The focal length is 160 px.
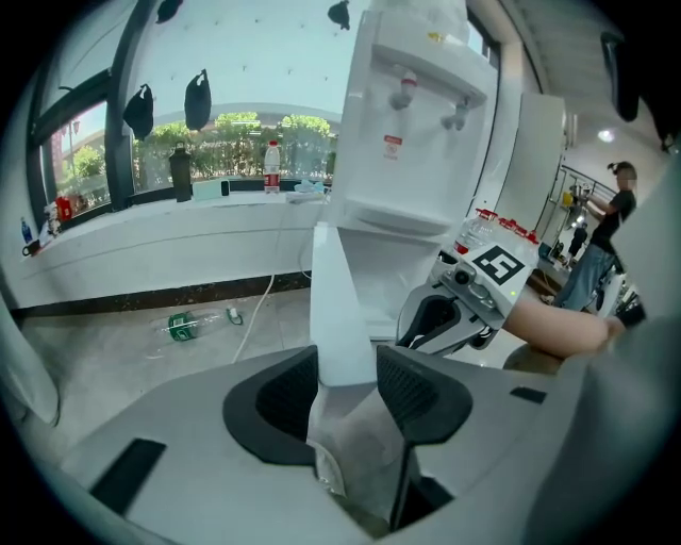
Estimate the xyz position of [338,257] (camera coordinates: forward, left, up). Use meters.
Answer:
(0.182, 0.006, 0.016)

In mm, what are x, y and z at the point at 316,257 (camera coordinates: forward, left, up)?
(176, 31, 16)

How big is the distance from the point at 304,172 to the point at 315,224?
0.41 m

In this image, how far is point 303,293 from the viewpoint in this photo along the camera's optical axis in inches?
27.88

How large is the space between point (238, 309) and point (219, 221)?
335 mm

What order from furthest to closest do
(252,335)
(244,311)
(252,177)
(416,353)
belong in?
(252,177) → (244,311) → (252,335) → (416,353)

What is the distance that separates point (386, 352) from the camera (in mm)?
84

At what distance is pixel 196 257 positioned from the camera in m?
0.44

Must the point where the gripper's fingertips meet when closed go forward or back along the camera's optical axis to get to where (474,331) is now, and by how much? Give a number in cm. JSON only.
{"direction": "forward", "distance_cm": 3.5}

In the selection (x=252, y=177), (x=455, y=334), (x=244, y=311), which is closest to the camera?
(x=455, y=334)

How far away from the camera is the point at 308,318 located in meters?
0.59

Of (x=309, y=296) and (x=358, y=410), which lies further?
(x=309, y=296)

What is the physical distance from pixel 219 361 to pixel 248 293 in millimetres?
298

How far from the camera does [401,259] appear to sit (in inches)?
18.34

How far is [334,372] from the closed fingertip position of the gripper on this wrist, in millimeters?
25

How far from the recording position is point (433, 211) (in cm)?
32.4

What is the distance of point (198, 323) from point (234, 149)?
0.76 meters

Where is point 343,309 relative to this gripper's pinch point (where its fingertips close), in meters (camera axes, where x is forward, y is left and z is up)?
(0.015, 0.009, 0.023)

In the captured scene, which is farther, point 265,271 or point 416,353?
point 265,271

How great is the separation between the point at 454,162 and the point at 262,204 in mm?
542

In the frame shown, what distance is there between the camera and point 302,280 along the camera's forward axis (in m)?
0.71

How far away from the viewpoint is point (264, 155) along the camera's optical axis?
629 mm

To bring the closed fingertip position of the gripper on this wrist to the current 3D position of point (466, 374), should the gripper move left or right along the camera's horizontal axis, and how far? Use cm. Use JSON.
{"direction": "right", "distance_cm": 4.0}

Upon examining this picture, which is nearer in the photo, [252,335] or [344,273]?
[344,273]

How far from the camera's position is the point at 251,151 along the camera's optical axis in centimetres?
59.5

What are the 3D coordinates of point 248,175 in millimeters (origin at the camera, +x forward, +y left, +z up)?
(639, 463, 463)

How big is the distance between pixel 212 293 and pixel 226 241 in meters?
0.24
